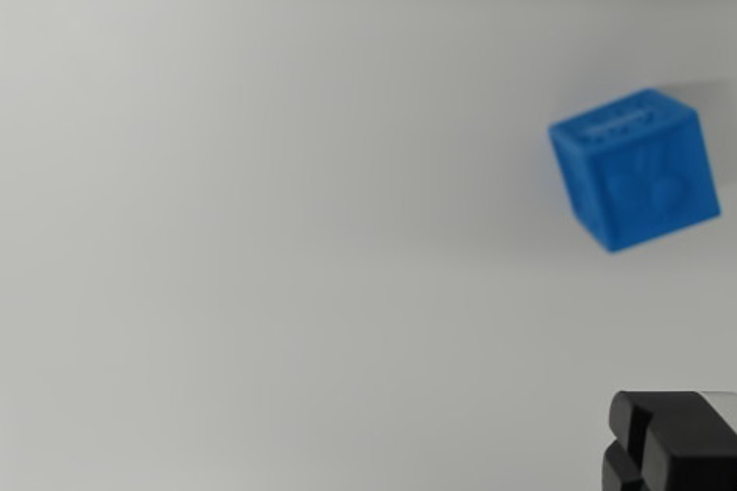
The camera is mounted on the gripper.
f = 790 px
object width the blue cube:
67 millimetres
the blue cube distance to camera:
370 millimetres
